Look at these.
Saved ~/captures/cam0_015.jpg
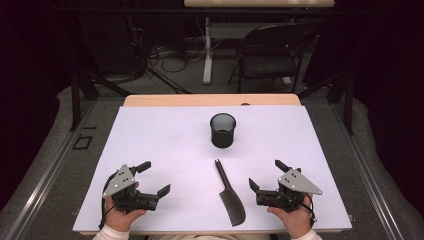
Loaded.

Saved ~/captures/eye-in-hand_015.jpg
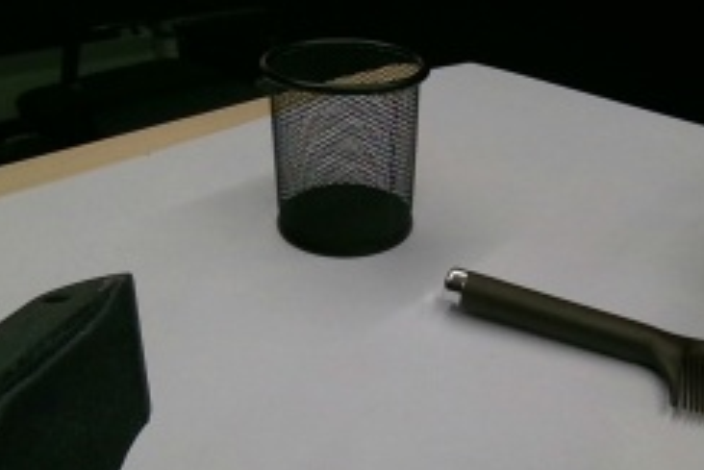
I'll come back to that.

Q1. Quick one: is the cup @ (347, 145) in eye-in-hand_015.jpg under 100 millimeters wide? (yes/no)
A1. Yes.

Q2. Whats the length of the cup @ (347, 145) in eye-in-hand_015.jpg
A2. Roughly 127 millimeters at its longest.

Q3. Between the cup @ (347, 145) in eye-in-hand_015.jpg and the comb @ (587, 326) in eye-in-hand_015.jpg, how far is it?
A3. Straight line: 149 millimeters.

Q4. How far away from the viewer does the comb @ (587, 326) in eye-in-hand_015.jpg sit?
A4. It's roughly 295 millimeters from the lens.

